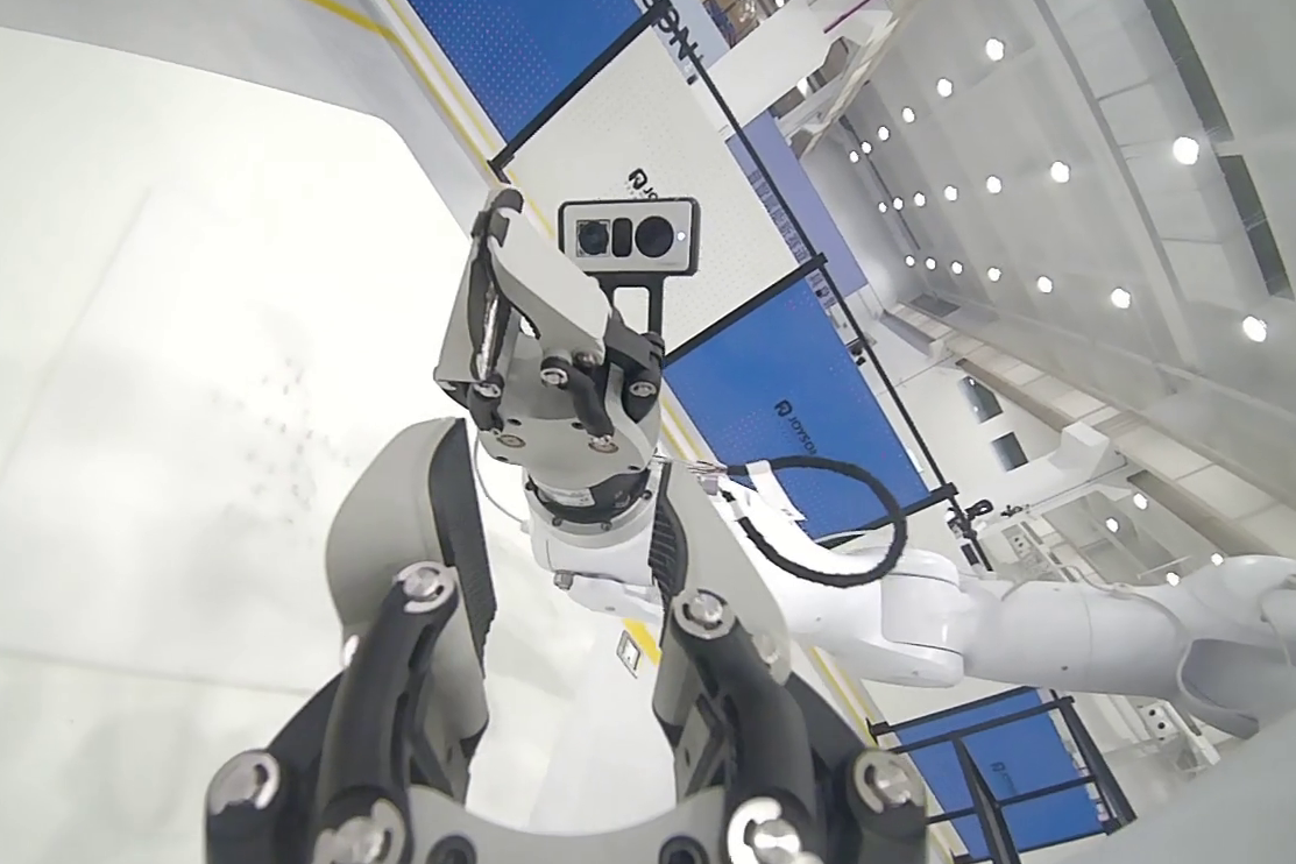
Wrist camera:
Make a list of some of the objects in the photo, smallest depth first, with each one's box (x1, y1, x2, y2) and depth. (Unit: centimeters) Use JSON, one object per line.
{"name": "white partition panel", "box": [509, 35, 795, 347], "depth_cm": 269.9}
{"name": "blue partition panel", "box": [665, 279, 927, 538], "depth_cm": 292.8}
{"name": "blue partition panel", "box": [897, 689, 1103, 859], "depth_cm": 322.5}

